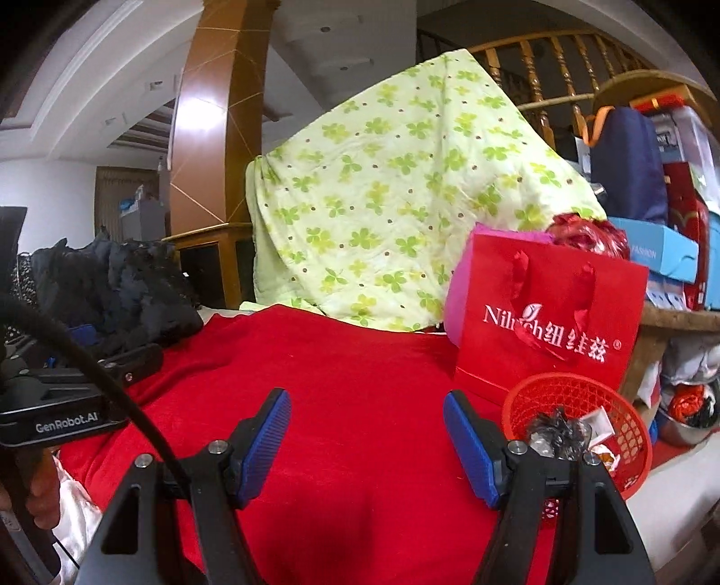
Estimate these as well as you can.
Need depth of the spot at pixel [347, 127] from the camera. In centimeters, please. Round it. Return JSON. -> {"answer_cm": 107}
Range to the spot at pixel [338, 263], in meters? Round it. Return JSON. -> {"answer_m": 1.16}
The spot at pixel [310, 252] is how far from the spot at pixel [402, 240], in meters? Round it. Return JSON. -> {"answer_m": 0.39}
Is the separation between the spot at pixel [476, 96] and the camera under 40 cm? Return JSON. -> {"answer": false}
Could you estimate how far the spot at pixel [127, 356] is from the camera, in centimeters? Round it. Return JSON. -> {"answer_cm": 11}
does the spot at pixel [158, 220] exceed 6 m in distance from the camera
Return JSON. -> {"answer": false}
